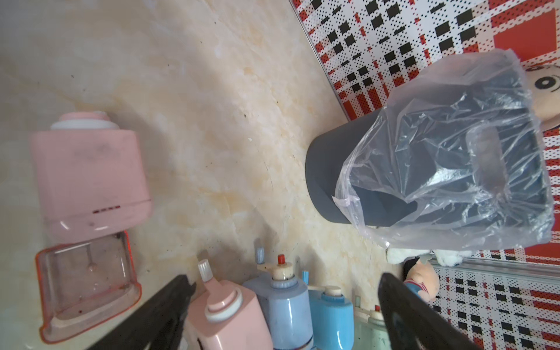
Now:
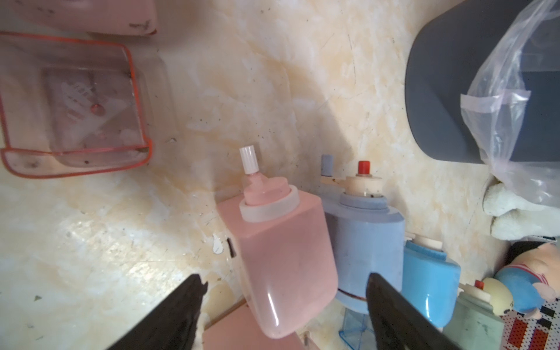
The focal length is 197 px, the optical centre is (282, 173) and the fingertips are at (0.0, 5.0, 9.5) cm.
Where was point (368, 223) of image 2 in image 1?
[286, 299]
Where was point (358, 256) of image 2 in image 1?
[283, 322]
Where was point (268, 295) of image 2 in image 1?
out of view
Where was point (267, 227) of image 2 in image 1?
[224, 326]
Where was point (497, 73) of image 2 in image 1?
[343, 186]
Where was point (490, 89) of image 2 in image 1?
[343, 195]
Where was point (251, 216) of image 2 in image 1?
[213, 320]
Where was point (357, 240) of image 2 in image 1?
[281, 312]
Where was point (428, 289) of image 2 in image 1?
[336, 326]
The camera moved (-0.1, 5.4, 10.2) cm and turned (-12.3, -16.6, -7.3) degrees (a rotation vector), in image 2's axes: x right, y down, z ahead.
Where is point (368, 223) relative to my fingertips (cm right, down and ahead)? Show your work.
Match in image 1: (286, 299)
Lens distortion: small
With the camera's turn undone = (286, 299) rotated by (12.3, 16.6, 7.3) degrees = (329, 252)
Disparity in x = 329 - 368 = -39 px
Pixels from centre = 329 - 282 = 47 px
Depth = (focal length × move right - pixels from centre × move ahead) / disparity = (197 × (-0.1) - 47 × 10.2) / (-39) = (-19.7 - 479.4) / (-39) = -499.1 / (-39) = 12.8 cm
Right of the camera = (x - centre x) × depth / focal length = (368 - 282) × 12.8 / 197 = 5.6 cm
Down from the camera = (y - centre y) × depth / focal length = (223 - 173) × 12.8 / 197 = 3.2 cm
From the fingertips = (right, down, depth) - fingertips = (5.6, 3.2, 12.8) - (0.0, 5.0, 9.5) = (5.6, -1.8, 3.3) cm
Would closing now pinch that exact spot? no
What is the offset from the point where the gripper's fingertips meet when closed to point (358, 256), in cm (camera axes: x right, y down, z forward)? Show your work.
Match in image 1: (283, 322)
Lens distortion: small
With the camera's turn undone = (283, 322) rotated by (12.3, 16.6, 7.3) degrees = (323, 270)
Disparity in x = 323 - 358 = -35 px
Pixels from centre = 323 - 282 = 41 px
Depth = (focal length × move right - pixels from centre × move ahead) / disparity = (197 × (-0.1) - 41 × 10.2) / (-35) = (-19.7 - 418.2) / (-35) = -437.9 / (-35) = 12.5 cm
Right of the camera ≈ 4.8 cm
Down from the camera ≈ 4.9 cm
From the fingertips = (right, down, depth) - fingertips = (4.8, 4.9, 12.5) - (0.0, 5.0, 9.5) = (4.8, -0.1, 3.0) cm
Would closing now pinch that exact spot? no
